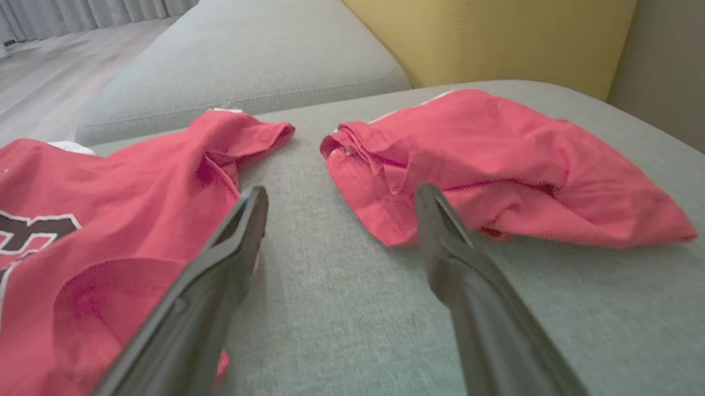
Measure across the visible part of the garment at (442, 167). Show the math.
Real span ≈ 18.5 cm
Opposite edges: (327, 166), (639, 169)
Apparent span = √((639 - 327)² + (169 - 166)²) = 312 px
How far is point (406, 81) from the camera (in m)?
0.613
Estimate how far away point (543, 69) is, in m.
0.553
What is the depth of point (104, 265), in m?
0.162
